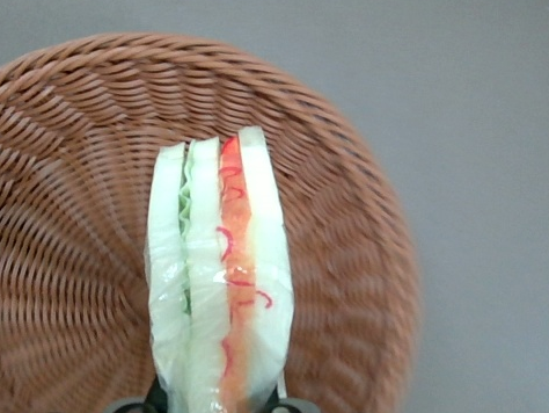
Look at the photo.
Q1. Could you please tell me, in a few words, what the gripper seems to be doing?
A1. Moving a wrapped item

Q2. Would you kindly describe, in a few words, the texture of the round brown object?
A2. Woven, wicker-like strands

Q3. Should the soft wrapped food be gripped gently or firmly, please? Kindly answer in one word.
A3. Gently

Q4. Depth reading at the spot at pixel (344, 207)?
A4. It's about 26.4 cm away.

Q5. Give me the depth of the sandwich at (218, 298).
A5. I'd say 12.7 cm.

Q6. Where along the depth axis is the spot at pixel (6, 369), counting from the camera?
A6. About 26.3 cm from the camera.

